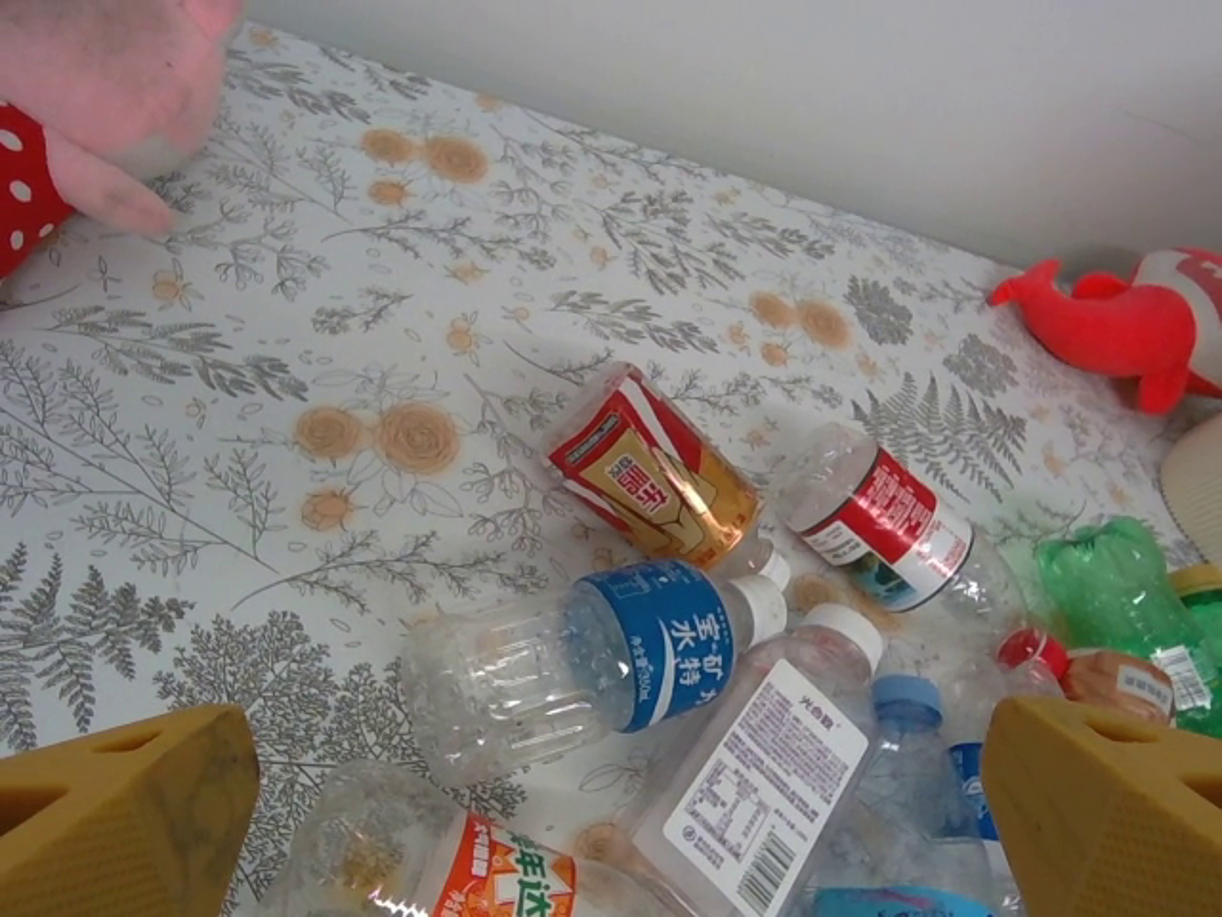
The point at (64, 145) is 2 in above the table.
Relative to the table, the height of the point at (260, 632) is 0 in.
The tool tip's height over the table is 9 in.
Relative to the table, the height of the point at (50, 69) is 3 in.
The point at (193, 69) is 3 in above the table.
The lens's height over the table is 13 in.
